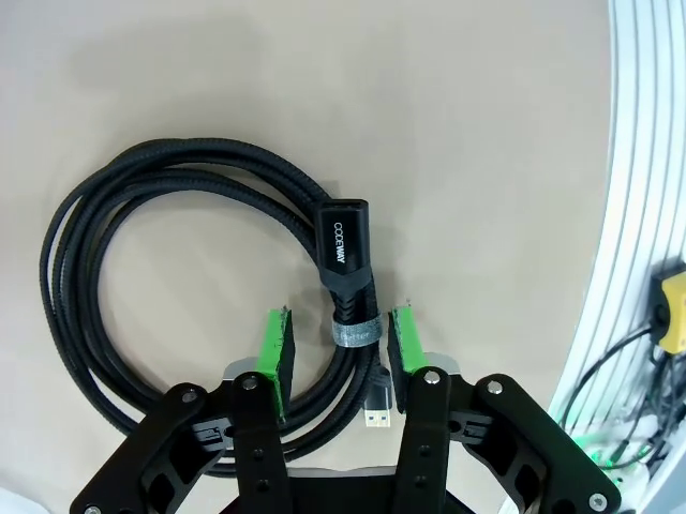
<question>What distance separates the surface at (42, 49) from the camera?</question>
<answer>0.116 m</answer>
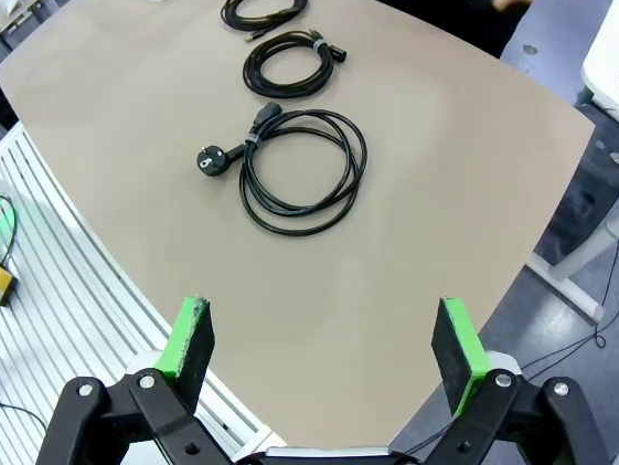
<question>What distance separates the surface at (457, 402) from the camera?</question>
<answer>0.104 m</answer>
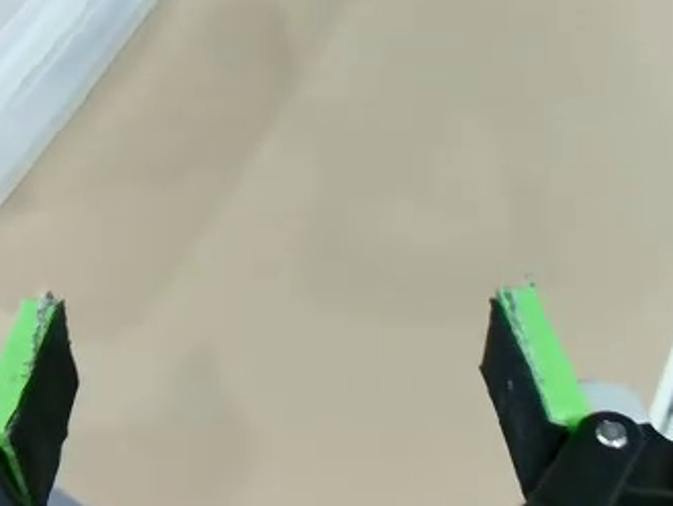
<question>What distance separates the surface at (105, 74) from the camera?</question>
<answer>0.433 m</answer>
